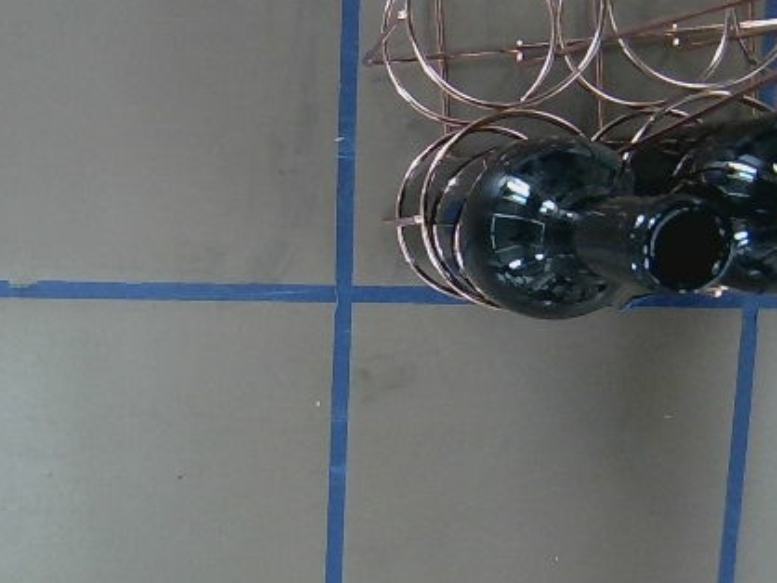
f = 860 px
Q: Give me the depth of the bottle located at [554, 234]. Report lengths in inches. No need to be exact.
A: ~12 inches.
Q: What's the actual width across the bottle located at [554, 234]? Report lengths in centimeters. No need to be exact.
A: ~6 centimeters.
